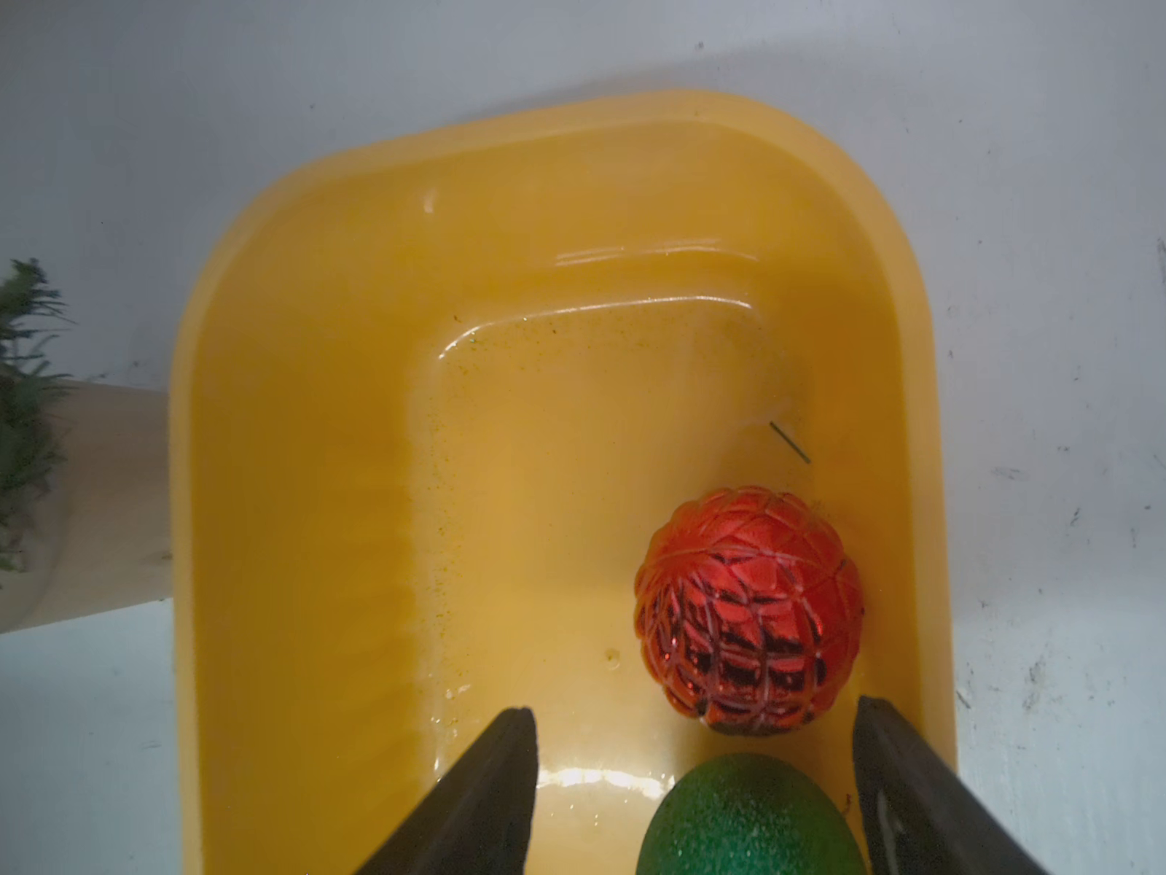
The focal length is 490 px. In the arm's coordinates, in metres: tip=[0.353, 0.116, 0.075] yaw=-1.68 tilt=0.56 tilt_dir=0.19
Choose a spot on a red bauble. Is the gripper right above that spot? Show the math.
Red bauble: pixel (751, 609)
Going straight down, the gripper lands at: (681, 693)
Offset right in the picture ≈ 0.016 m
Offset up in the picture ≈ 0.019 m
Picture right, in the arm's axes = (cos(yaw), sin(yaw)) = (cos(-1.68), sin(-1.68)) = (-0.109, -0.994)
Picture up, in the arm's axes = (-sin(yaw), cos(yaw)) = (0.994, -0.109)
Move = offset right · picture right + offset up · picture up = 0.016 · (-0.109, -0.994) + 0.019 · (0.994, -0.109) = (0.017, -0.018) m
Target = tip + move = (0.353, 0.116) + (0.017, -0.018) = (0.370, 0.098) m
Distance to move = √(0.017² + (-0.018)²) = 0.025 m
Lined up (within 0.02 m)? 0.025 ≥ 0.02, so no
